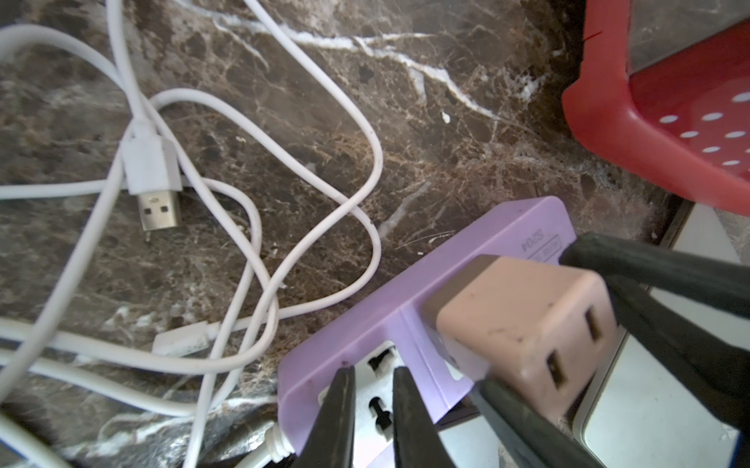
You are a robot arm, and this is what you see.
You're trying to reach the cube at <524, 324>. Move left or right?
Right.
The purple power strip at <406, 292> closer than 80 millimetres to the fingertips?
Yes.
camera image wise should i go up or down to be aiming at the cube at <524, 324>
Up.
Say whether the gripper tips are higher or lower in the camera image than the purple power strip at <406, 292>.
Lower.
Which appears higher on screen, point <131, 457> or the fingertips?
The fingertips.
